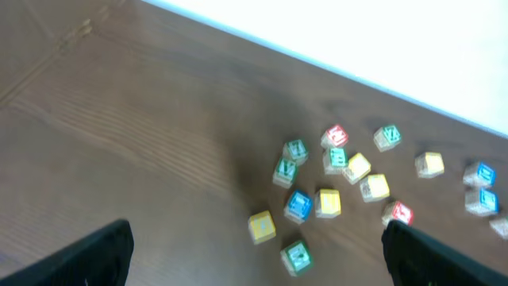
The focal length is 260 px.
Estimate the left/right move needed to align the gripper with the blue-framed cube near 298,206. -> right: 2.5 inches
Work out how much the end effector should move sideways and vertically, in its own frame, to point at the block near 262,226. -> right: 0.4 inches and down: 7.6 inches
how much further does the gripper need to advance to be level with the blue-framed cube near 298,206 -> 9.0 inches
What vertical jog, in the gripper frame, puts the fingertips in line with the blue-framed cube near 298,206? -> down: 7.0 inches
